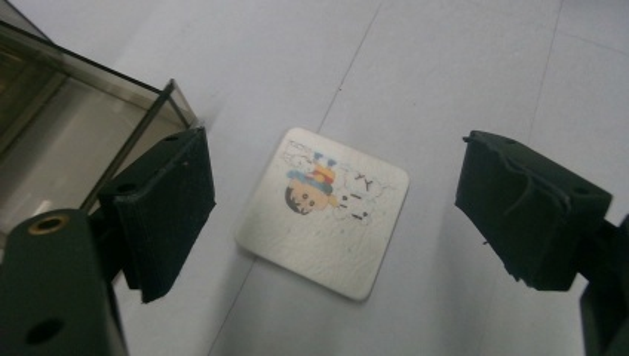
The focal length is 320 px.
**Question:** Someone meant to say 'the left one' of the small white square printed card at (322, 211) and the tile at (592, 20), as the camera sees them, but said 'the right one' by mistake. Which did they intend, the small white square printed card at (322, 211) or the tile at (592, 20)?
**Answer:** The small white square printed card.

**Question:** Which way does the small white square printed card at (322, 211) slide in the picture if it's pulled away from the tile at (592, 20), right or left?
**Answer:** Left.

